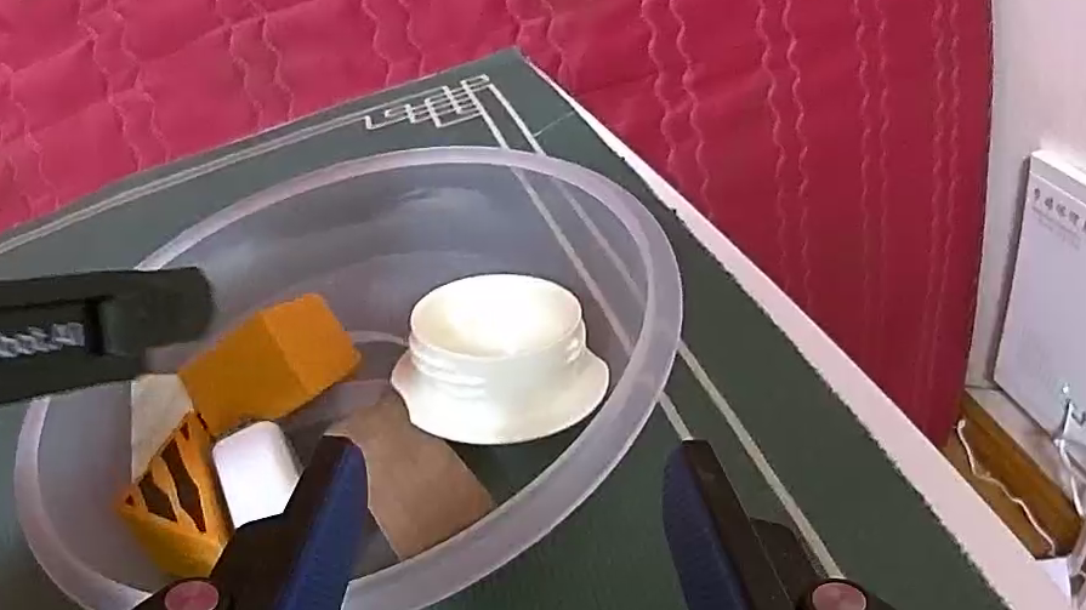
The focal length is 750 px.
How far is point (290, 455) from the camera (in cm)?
19.0
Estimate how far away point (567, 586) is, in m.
0.173
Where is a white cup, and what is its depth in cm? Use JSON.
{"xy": [496, 366], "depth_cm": 19.8}
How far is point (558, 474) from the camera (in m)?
0.158
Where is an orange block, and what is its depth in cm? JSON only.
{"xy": [295, 349], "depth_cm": 22.2}
